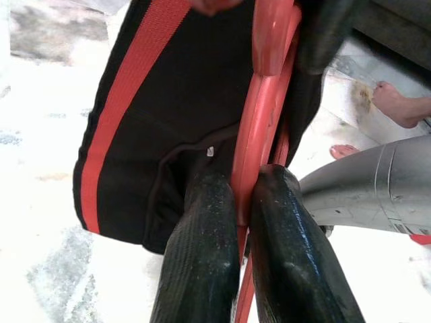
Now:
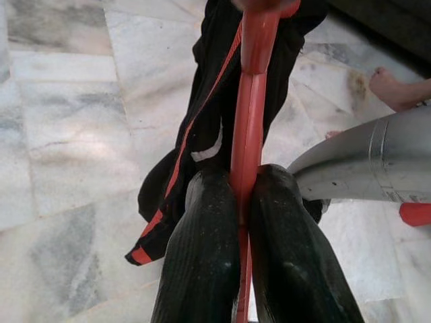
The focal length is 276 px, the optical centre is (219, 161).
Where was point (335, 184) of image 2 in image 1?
[338, 211]
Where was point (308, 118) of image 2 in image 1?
[311, 131]
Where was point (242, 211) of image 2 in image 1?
on the gripper
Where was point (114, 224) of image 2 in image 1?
[112, 242]
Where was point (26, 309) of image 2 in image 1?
out of view
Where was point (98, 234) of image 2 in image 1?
[95, 253]
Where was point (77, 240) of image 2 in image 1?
[74, 259]
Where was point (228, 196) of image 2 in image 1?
on the gripper
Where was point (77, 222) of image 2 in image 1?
[74, 240]
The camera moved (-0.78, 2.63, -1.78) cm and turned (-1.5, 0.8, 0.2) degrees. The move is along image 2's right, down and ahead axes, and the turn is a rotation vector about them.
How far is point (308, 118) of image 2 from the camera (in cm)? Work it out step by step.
In image 1: (311, 131)
Lens distortion: small
Corrected for the turn = (311, 131) rotated by (1.5, -0.8, -0.2) degrees = (307, 124)
Shift in y = 124 − 118 = 6 px, too small to triangulate
Depth ≈ 107.0 cm
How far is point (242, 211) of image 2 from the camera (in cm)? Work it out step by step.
In image 1: it moves with the camera, so can't triangulate
Depth ≈ 8.1 cm
